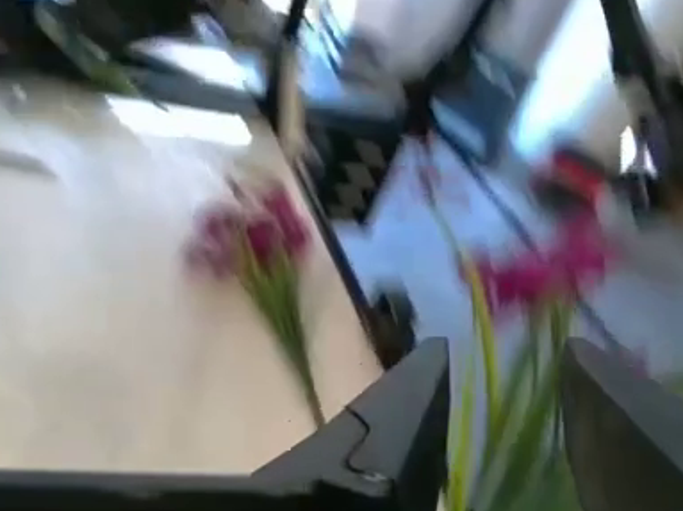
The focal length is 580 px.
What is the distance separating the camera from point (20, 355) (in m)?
0.46

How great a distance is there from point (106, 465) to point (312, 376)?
0.18m

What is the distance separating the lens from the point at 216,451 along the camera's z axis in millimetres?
462

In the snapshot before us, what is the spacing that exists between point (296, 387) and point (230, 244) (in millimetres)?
184

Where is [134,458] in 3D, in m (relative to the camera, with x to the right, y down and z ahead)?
(-0.144, 0.145, 0.436)

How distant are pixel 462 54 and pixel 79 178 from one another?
0.53 meters

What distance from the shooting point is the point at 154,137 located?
74.3cm

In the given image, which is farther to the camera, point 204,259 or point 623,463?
point 204,259

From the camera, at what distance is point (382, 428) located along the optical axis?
0.228 ft

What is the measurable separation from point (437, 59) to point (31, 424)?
691 millimetres

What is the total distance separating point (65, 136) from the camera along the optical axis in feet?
2.24

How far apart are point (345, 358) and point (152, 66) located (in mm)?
510

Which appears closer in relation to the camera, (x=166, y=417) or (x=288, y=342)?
(x=166, y=417)

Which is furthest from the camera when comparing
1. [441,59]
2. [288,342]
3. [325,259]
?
[441,59]

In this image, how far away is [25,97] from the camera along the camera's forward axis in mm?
713

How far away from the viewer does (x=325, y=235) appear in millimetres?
716

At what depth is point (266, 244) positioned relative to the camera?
658 millimetres

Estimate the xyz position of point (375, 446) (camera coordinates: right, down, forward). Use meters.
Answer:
(0.004, 0.022, 0.065)

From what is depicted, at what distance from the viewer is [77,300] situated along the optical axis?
1.701 ft

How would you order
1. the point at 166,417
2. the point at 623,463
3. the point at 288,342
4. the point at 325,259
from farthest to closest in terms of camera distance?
the point at 325,259 > the point at 288,342 > the point at 166,417 > the point at 623,463

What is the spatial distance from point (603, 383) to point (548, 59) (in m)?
3.54

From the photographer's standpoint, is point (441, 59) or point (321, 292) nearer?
point (321, 292)

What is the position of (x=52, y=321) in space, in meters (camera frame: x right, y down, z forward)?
(-0.223, 0.052, 0.495)
